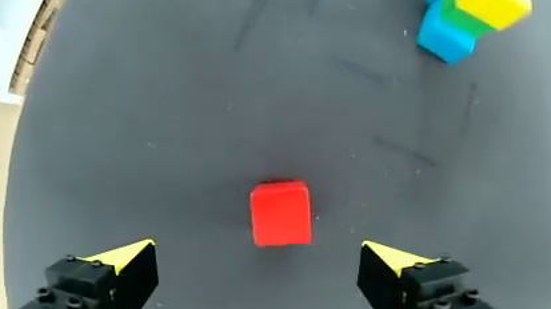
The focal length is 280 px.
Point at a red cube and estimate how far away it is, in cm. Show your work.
Location: (280, 217)
Opposite edges: (251, 215), (309, 212)
Size in pixels = sqrt((309 - 251)^2 + (215 - 212)^2) = 58 px
True size: about 3.0 cm
Depth = focal length * true size / size in pixels = 280 * 3.0 / 58 = 14.5 cm
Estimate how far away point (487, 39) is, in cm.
15.1
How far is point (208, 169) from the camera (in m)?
0.176
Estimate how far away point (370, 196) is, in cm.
16.4
